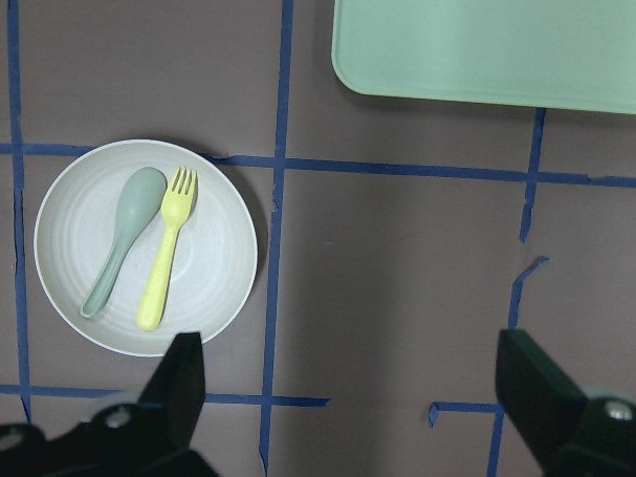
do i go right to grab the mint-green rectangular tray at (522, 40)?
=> Yes.
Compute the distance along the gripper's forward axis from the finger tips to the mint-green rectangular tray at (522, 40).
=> 0.317 meters forward.
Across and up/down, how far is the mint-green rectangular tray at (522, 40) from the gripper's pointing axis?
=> 0.168 meters right; 0.142 meters up.
